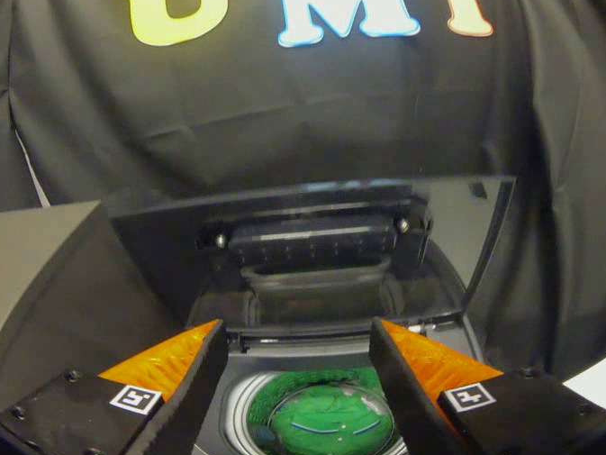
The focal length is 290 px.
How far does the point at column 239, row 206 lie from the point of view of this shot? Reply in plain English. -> Measured from the camera, the point at column 239, row 206 is 227 millimetres away.
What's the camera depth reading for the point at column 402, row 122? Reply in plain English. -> From the look of it, the point at column 402, row 122 is 702 millimetres from the camera.
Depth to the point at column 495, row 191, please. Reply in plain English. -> The point at column 495, row 191 is at a depth of 214 millimetres.
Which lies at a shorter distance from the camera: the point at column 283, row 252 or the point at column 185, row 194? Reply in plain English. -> Weighing the point at column 283, row 252 against the point at column 185, row 194 for camera distance, the nearer is the point at column 283, row 252.
